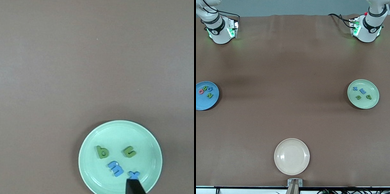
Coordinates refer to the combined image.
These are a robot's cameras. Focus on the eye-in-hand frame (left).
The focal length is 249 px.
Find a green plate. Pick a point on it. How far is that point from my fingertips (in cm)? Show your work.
Where the fingertips would meet: pixel (52, 193), depth ≈ 16.4 cm
Green plate: pixel (117, 131), depth ≈ 61.4 cm
Ahead = object depth − fingertip depth = 61.4 − 16.4 = 45.0 cm
Right of the fingertips ≈ 13.3 cm
Down from the fingertips ≈ 1.7 cm
Total distance = √(ahead² + right² + down²) = √(45.0² + 13.3² + 1.7²) = 47.0 cm
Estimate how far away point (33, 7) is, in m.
0.617
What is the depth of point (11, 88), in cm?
62.5
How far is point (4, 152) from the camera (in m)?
0.631
